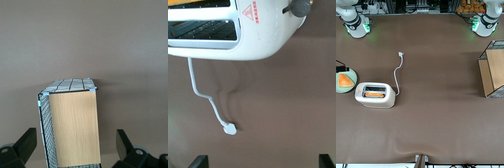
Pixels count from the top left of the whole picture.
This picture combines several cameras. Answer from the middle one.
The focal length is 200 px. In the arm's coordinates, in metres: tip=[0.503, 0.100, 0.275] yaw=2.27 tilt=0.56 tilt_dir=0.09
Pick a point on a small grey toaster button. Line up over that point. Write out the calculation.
Small grey toaster button: pixel (299, 6)
Going straight down, the gripper lands at: (321, 38)
Offset right in the image ≈ -0.013 m
Offset up in the image ≈ 0.083 m
Image right, in the arm's axes = (cos(yaw), sin(yaw)) = (cos(2.27), sin(2.27)) = (-0.644, 0.765)
Image up, in the arm's axes = (-sin(yaw), cos(yaw)) = (-0.765, -0.644)
Move = offset right · image right + offset up · image up = -0.013 · (-0.644, 0.765) + 0.083 · (-0.765, -0.644) = (-0.055, -0.063) m
Target = tip + move = (0.503, 0.100) + (-0.055, -0.063) = (0.448, 0.037) m
Distance to move = √((-0.055)² + (-0.063)²) = 0.084 m
Already lined up (within 0.02 m)? 0.084 ≥ 0.02, so no
